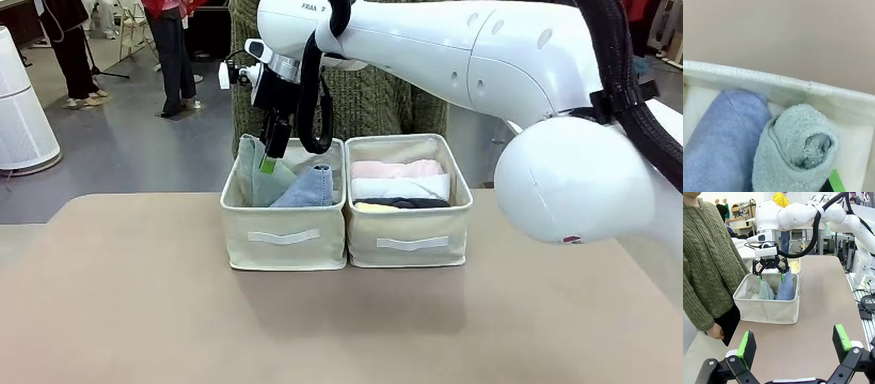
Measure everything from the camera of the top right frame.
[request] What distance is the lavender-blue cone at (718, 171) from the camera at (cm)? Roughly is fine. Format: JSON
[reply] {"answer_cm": 21}
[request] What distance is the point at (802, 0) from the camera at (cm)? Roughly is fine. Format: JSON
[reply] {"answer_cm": 34}
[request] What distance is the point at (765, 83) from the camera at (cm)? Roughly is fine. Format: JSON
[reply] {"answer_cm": 19}
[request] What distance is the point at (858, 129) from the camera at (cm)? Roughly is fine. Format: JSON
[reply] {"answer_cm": 33}
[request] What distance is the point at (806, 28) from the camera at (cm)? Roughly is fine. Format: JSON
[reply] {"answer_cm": 34}
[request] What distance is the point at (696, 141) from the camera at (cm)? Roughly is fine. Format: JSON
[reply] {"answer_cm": 23}
